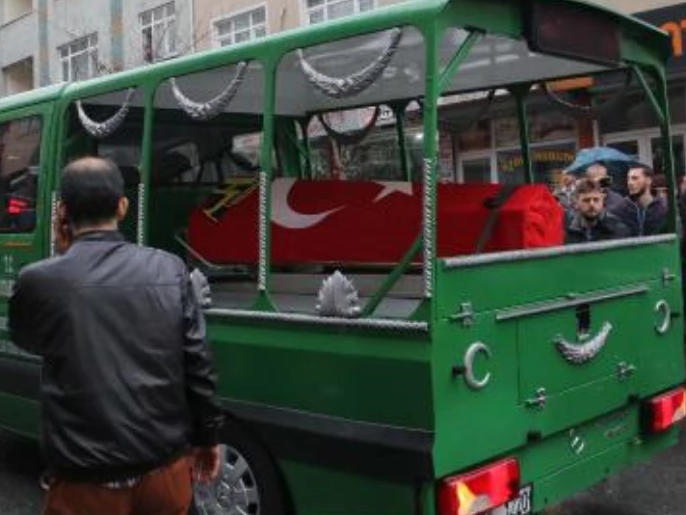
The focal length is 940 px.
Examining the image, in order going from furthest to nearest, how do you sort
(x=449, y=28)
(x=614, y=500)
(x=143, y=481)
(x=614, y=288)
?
(x=614, y=500), (x=614, y=288), (x=449, y=28), (x=143, y=481)

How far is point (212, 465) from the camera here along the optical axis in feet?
9.82

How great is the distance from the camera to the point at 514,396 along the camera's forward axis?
146 inches

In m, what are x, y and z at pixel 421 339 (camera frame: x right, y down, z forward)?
(0.28, 0.29, 3.37)

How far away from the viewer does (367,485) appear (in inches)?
143

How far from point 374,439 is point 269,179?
125 centimetres

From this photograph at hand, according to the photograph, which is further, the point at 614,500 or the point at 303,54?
the point at 614,500

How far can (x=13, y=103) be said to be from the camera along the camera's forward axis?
5.73 m

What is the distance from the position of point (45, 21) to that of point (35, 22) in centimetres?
72

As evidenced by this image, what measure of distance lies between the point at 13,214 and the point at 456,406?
10.7 ft

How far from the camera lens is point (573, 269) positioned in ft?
13.3

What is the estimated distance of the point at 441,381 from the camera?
338 centimetres

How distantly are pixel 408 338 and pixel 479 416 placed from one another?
424 mm

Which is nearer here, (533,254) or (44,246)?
(533,254)

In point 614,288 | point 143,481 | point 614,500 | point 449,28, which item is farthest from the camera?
point 614,500

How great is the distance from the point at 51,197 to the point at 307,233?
58.7 inches

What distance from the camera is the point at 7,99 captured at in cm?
595

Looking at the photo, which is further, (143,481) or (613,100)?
(613,100)

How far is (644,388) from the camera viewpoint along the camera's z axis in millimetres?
4520

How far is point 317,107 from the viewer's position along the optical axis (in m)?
5.88

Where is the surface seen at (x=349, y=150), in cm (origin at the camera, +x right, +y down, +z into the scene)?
(4, -73, 639)

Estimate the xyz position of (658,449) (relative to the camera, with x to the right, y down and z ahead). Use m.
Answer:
(1.57, 0.96, 4.71)

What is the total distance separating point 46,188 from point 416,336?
2.79 meters
